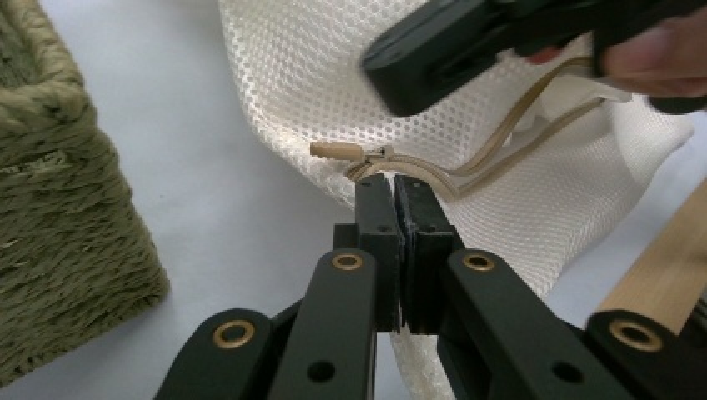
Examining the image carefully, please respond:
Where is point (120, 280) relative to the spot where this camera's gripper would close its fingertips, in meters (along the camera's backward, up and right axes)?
(-0.013, -0.026, -0.091)

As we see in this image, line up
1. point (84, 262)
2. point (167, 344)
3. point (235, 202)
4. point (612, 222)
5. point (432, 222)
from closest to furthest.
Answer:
point (432, 222), point (84, 262), point (167, 344), point (235, 202), point (612, 222)

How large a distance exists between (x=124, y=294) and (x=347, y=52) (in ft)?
0.422

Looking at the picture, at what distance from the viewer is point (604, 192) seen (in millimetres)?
240

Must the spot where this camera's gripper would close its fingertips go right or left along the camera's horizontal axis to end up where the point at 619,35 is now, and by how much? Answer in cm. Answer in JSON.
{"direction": "right", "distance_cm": 5.8}

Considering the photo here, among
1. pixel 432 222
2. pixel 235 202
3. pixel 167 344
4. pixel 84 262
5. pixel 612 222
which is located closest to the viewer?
pixel 432 222

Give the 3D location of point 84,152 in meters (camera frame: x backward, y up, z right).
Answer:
(-0.072, 0.010, -0.054)

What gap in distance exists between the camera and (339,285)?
0.215ft

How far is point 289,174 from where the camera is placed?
207mm

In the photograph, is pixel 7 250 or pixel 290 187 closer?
pixel 7 250

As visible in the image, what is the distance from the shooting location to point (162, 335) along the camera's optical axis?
15.4cm

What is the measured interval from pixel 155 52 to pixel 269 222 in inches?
5.39

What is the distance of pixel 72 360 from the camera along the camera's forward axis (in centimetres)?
14.2

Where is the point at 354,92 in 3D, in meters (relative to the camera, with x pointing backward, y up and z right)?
(-0.162, 0.048, 0.000)

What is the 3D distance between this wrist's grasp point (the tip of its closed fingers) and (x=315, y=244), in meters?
0.087

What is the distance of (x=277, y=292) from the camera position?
0.572ft

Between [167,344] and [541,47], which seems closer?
[541,47]

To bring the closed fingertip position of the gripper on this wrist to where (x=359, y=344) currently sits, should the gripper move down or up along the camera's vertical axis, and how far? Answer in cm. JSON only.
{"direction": "down", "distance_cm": 1.9}

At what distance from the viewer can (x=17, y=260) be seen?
8.9 cm

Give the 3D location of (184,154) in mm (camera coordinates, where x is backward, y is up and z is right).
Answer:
(-198, 25, -93)

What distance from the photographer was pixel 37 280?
9.9 cm

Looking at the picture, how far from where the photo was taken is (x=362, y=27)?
5.86 inches

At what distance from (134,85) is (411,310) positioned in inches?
8.41

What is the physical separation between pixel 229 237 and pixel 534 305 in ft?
0.501

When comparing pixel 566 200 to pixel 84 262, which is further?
pixel 566 200

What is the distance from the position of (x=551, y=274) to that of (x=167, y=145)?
23.1cm

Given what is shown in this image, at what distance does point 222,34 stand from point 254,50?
11.5 cm
